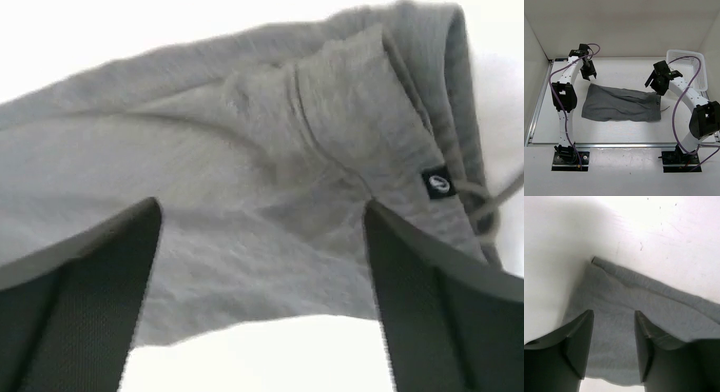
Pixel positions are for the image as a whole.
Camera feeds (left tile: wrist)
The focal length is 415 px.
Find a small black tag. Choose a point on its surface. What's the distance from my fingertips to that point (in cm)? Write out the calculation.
Where the fingertips would meet: pixel (261, 208), depth ≈ 14.9 cm
Small black tag: pixel (437, 184), depth ≈ 20.9 cm
Ahead = object depth - fingertip depth = 20.9 - 14.9 = 6.0 cm
Right of the fingertips ≈ 8.7 cm
Down from the fingertips ≈ -0.6 cm
Distance = √(ahead² + right² + down²) = √(6.0² + 8.7² + (-0.6)²) = 10.6 cm
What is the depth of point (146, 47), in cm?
27.9
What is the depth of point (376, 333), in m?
0.32
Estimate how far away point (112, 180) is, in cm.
33.2
